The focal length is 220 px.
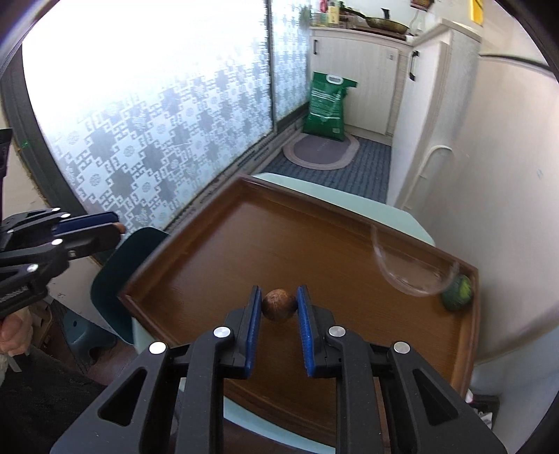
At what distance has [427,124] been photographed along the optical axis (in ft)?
1.137

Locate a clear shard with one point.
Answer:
[408,269]

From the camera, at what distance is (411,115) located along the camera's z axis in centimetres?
53.0

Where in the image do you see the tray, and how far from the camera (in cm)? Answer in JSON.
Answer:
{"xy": [216, 244], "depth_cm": 18.6}

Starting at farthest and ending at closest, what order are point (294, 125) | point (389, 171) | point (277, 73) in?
1. point (294, 125)
2. point (389, 171)
3. point (277, 73)

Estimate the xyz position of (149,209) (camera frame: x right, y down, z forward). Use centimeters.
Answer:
(-36.4, -7.4, 52.1)

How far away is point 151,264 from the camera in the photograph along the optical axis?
15.5 cm

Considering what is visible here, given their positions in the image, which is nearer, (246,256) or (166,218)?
(246,256)

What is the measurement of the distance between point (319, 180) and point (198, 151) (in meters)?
0.550

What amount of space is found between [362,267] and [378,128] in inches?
52.49

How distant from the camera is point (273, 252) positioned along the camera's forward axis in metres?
0.179

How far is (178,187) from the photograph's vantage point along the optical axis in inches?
23.60

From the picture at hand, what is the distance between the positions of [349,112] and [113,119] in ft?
4.225

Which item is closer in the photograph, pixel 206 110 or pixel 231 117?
pixel 206 110

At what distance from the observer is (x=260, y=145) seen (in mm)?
932

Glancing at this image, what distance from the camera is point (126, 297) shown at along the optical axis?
132 mm

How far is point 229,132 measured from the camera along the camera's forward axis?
71.7cm

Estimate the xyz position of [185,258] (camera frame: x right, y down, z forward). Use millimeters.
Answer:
(-83, 20, 176)

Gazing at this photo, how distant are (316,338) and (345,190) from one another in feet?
2.954
